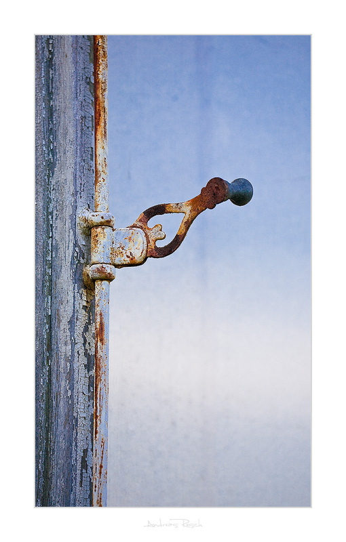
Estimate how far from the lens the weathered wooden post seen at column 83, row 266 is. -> 83.1 centimeters
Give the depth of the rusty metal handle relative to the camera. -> 84.6 centimeters
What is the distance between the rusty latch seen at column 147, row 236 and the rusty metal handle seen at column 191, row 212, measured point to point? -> 4.9 centimeters
